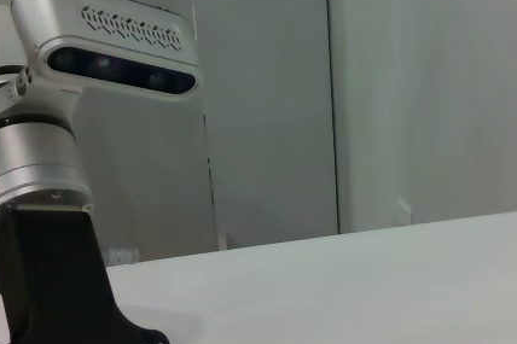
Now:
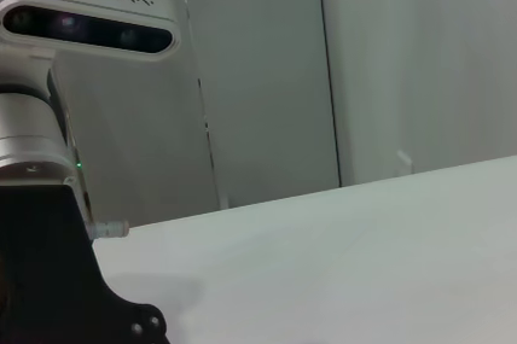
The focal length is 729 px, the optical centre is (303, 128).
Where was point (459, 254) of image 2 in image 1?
[454, 305]
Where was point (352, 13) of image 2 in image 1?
[359, 61]
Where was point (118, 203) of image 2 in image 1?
[117, 234]
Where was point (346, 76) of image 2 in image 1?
[349, 121]
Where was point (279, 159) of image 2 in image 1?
[279, 199]
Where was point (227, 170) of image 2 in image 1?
[227, 207]
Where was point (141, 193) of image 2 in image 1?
[140, 225]
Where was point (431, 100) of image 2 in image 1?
[433, 151]
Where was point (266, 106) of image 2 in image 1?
[269, 146]
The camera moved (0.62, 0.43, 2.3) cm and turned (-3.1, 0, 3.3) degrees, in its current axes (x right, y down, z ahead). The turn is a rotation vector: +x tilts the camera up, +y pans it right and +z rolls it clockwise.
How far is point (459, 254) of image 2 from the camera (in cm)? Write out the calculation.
Same point in image 1: (454, 305)
Lens distortion: small
With the camera's turn undone = (454, 305) rotated by (3.1, 0, -3.3) degrees = (461, 255)
Parallax in x = 461 - 459 = 2 px, too small to triangulate
Depth ≈ 59.0 cm
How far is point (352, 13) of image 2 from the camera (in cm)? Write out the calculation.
Same point in image 1: (359, 61)
Lens distortion: small
With the camera's turn undone = (359, 61) rotated by (3.1, 0, -3.3) degrees = (354, 18)
Parallax in y = 18 - 13 = 5 px, too small to triangulate
Depth ≈ 167.9 cm
